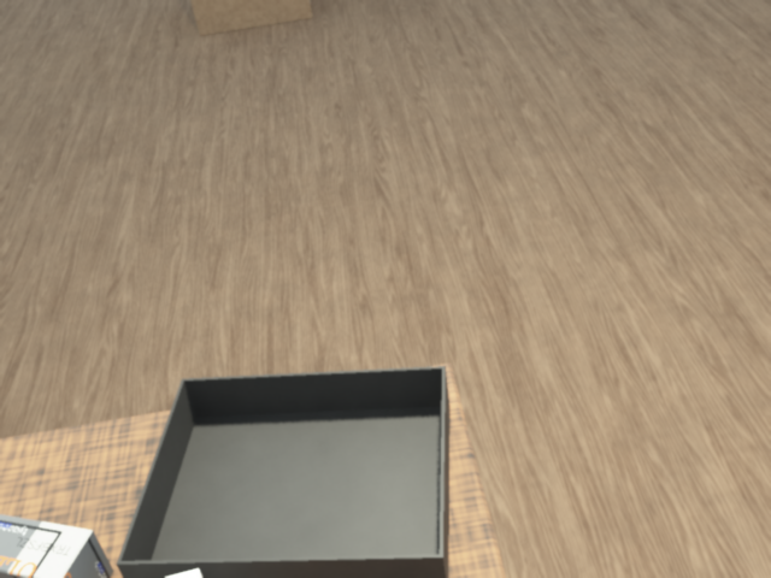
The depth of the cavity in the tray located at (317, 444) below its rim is 32 millimetres.
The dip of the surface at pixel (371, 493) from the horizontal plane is 0°.
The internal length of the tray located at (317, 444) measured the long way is 159 millimetres.
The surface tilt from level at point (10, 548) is 0°.
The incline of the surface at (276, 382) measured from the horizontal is 88°.
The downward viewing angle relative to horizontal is 37°.
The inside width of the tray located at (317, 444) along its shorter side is 129 millimetres.
